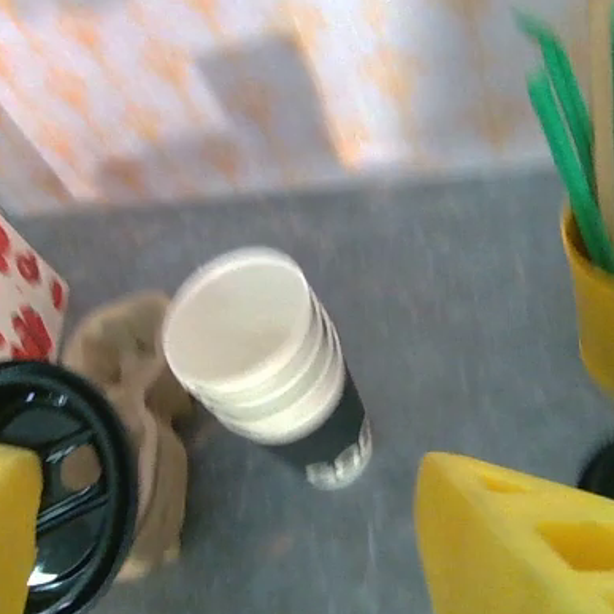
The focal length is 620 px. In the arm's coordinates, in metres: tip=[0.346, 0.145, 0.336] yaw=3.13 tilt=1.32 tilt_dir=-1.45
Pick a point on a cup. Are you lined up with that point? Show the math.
Cup: pixel (249, 337)
Where the gripper would land if lowered vertically: below the image
Gap right in the image ≈ -0.064 m
Gap up in the image ≈ 0.168 m
Image right, in the arm's axes = (cos(yaw), sin(yaw)) = (cos(3.13), sin(3.13)) = (-1.000, 0.012)
Image up, in the arm's axes = (-sin(yaw), cos(yaw)) = (-0.012, -1.000)
Move = gap right * image right + gap up * image up = -0.064 * (-1.000, 0.012) + 0.168 * (-0.012, -1.000) = (0.062, -0.169) m
New position = tip + move = (0.346, 0.145) + (0.062, -0.169) = (0.408, -0.024) m
Distance to move = sqrt(0.062^2 + (-0.169)^2) = 0.180 m
Lined up (within 0.02 m)? 0.180 >= 0.02, so no
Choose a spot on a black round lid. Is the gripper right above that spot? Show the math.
Black round lid: pixel (35, 405)
Where the gripper would land if lowered vertically: below the image
Gap right in the image ≈ -0.108 m
Gap up in the image ≈ 0.082 m
Image right, in the arm's axes = (cos(yaw), sin(yaw)) = (cos(3.13), sin(3.13)) = (-1.000, 0.012)
Image up, in the arm's axes = (-sin(yaw), cos(yaw)) = (-0.012, -1.000)
Move = gap right * image right + gap up * image up = -0.108 * (-1.000, 0.012) + 0.082 * (-0.012, -1.000) = (0.107, -0.083) m
New position = tip + move = (0.346, 0.145) + (0.107, -0.083) = (0.453, 0.062) m
Distance to move = sqrt(0.107^2 + (-0.083)^2) = 0.135 m
Lined up (within 0.02 m)? 0.135 >= 0.02, so no
